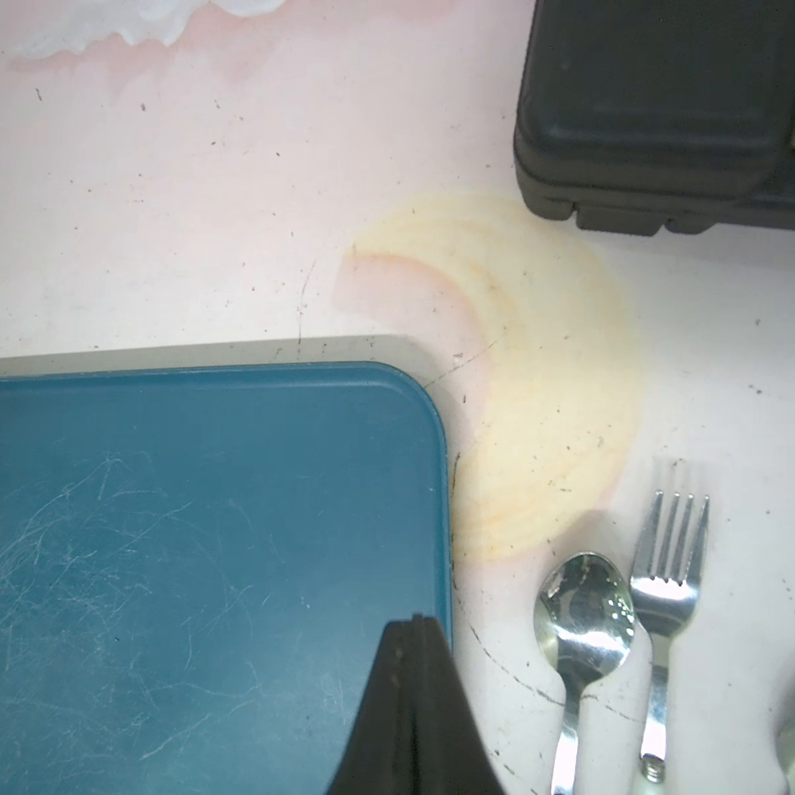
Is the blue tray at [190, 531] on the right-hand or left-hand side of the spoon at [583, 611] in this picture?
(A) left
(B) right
A
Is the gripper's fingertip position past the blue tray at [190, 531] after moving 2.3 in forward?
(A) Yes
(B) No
B
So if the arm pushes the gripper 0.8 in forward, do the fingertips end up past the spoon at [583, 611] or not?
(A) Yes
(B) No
B
